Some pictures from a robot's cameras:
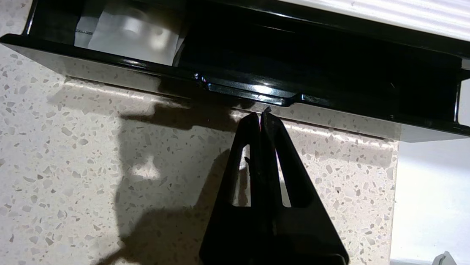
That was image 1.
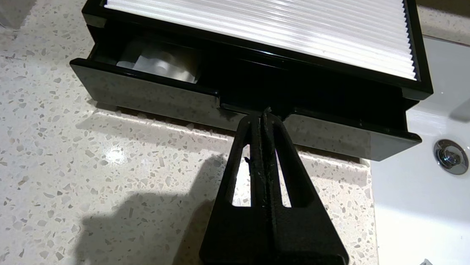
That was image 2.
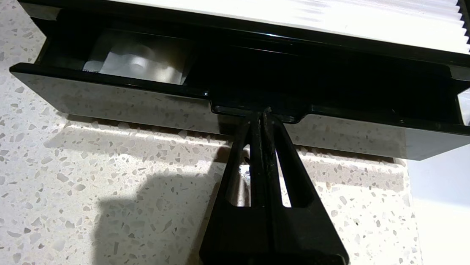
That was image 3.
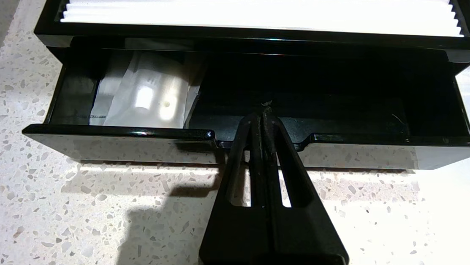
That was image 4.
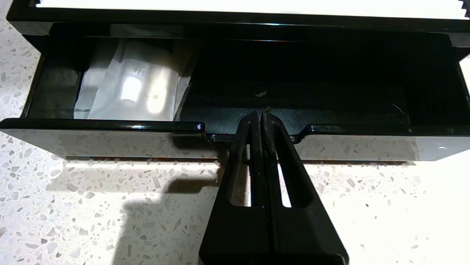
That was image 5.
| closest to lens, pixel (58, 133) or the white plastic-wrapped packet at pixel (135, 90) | pixel (58, 133) |
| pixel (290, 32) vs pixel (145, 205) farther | pixel (145, 205) |
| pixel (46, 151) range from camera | 167 millimeters |
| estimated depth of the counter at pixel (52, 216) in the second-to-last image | 160 millimeters |
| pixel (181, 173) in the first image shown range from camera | 168 millimeters |
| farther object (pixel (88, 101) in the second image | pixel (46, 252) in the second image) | pixel (88, 101) in the second image |
